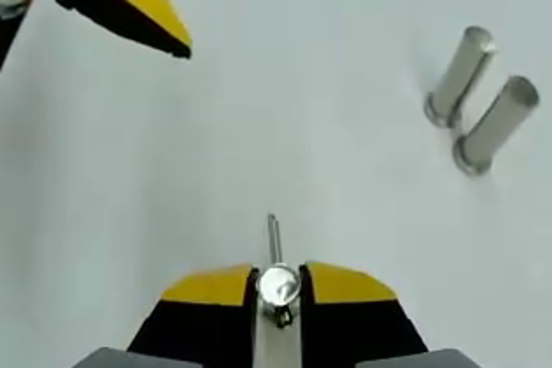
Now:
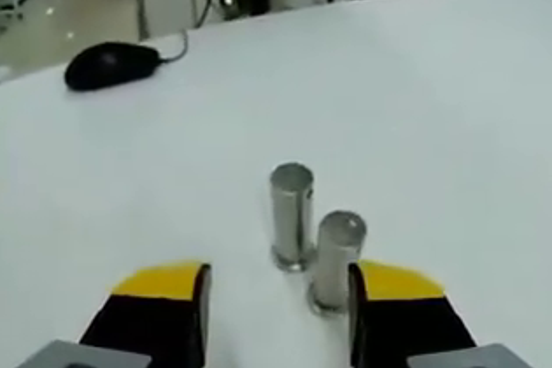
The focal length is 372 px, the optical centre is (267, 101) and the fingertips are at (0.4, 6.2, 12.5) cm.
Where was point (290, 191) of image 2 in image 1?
[484, 46]
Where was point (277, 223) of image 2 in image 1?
[450, 73]
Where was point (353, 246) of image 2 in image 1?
[524, 108]
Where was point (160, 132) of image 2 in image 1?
out of view
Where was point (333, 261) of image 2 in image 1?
[502, 118]
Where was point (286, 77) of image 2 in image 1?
out of view
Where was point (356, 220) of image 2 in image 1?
[531, 87]
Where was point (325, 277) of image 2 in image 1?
[482, 133]
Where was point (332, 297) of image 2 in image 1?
[480, 155]
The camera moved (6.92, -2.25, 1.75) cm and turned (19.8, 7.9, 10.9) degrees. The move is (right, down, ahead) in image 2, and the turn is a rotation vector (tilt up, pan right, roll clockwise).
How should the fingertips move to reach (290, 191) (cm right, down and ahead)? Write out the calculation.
In image 1: (484, 46)
Lens distortion: too large to triangulate
Depth ≈ 15.7 cm
Right of the camera = (x - centre x) · depth / focal length = (290 - 267) · 15.7 / 372 = 1.0 cm
Down from the camera = (y - centre y) · depth / focal length = (191 - 101) · 15.7 / 372 = 3.8 cm
From the fingertips = (right, down, depth) - fingertips = (1.0, 3.8, 15.7) - (0.4, 6.2, 12.5) = (0.6, -2.4, 3.2) cm
If I closed now, would that point be between the fingertips? no
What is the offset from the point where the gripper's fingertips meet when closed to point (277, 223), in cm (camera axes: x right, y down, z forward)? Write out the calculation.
In image 1: (450, 73)
Lens distortion: too large to triangulate
Depth ≈ 17.5 cm
Right of the camera ≈ 0.5 cm
Down from the camera ≈ 6.0 cm
From the fingertips = (right, down, depth) - fingertips = (0.5, 6.0, 17.5) - (0.4, 6.2, 12.5) = (0.1, -0.2, 5.0) cm
If I closed now, would that point be between the fingertips? no
